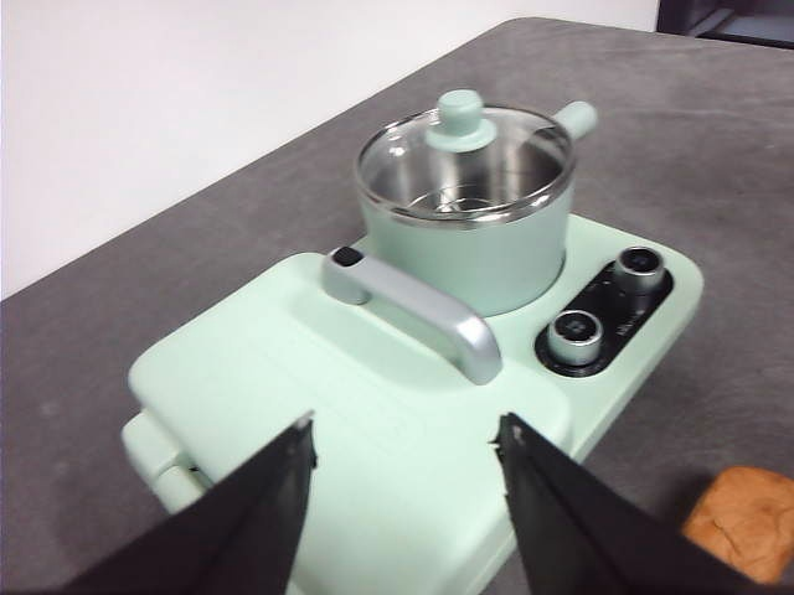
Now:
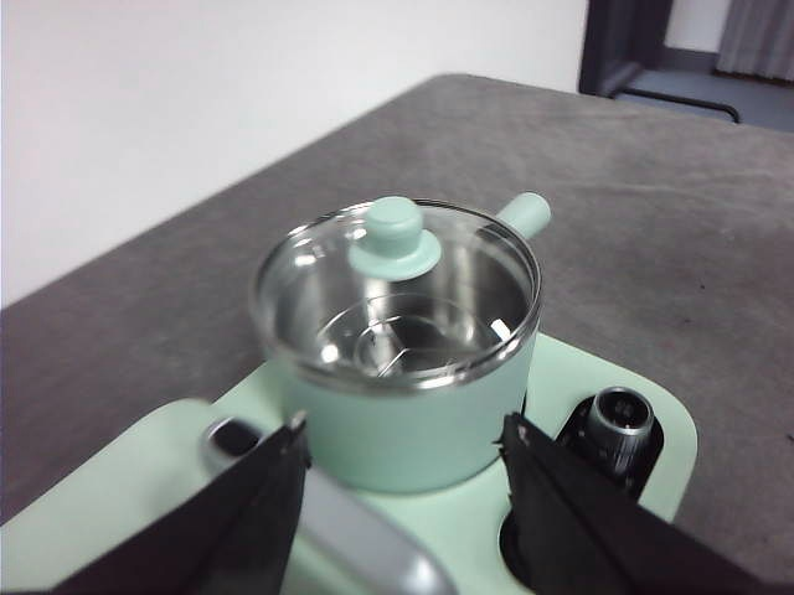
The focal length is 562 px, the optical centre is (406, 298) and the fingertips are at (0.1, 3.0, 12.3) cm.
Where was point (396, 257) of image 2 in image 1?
[460, 135]
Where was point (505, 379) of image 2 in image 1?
[540, 226]
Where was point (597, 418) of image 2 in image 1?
[619, 268]
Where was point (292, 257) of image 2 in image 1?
[387, 147]
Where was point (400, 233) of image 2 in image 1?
[464, 114]
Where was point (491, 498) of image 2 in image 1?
[532, 320]
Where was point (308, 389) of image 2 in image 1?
[399, 229]
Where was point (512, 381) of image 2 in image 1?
[547, 230]
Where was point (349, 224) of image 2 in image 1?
[427, 124]
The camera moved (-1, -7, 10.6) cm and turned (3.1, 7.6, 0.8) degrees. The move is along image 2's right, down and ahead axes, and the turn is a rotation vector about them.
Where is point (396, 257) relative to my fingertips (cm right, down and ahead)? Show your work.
Same point in image 1: (460, 135)
Lens distortion: small
Without the rotation = (460, 135) rotated by (-3.1, -7.6, -0.8) degrees = (383, 168)
Shift in y = 168 - 257 = -89 px
Pixels from centre = 168 - 298 = -130 px
Depth = (focal length * move down - pixels from centre * move ahead) / shift = (562 * (-7) - (-130) * 10.6) / (-89) = (-3934 - (-1378)) / (-89) = -2556 / (-89) = 28.7 cm
Right of the camera = (x - centre x) * depth / focal length = (396 - 406) * 28.7 / 562 = -0.5 cm
Down from the camera = (y - centre y) * depth / focal length = (257 - 298) * 28.7 / 562 = -2.1 cm
From the fingertips = (right, down, depth) - fingertips = (-0.5, -2.1, 28.7) - (0.1, 3.0, 12.3) = (-0.6, -5.1, 16.4) cm
Between the fingers? no
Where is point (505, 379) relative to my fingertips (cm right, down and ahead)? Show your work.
Same point in image 1: (540, 226)
Lens distortion: small
Without the rotation = (540, 226) rotated by (-3.1, -7.6, -0.8) degrees = (462, 257)
Shift in y = 257 - 379 = -122 px
Pixels from centre = 257 - 298 = -41 px
Depth = (focal length * move down - pixels from centre * move ahead) / shift = (562 * (-7) - (-41) * 10.6) / (-122) = (-3934 - (-434.6)) / (-122) = -3499.4 / (-122) = 28.7 cm
Right of the camera = (x - centre x) * depth / focal length = (505 - 406) * 28.7 / 562 = 5.1 cm
Down from the camera = (y - centre y) * depth / focal length = (379 - 298) * 28.7 / 562 = 4.1 cm
From the fingertips = (right, down, depth) - fingertips = (5.1, 4.1, 28.7) - (0.1, 3.0, 12.3) = (5.0, 1.1, 16.4) cm
Between the fingers? no
